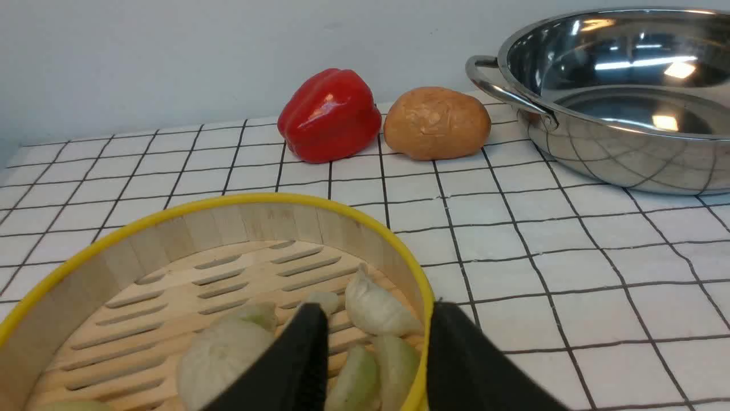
[INFO] depth reading for the surface at (44, 216): 44.1 cm
[INFO] distance from the surface at (154, 205) to the surface at (234, 299): 15.6 cm
[INFO] dist the surface at (193, 246) to the surface at (667, 297): 31.2 cm
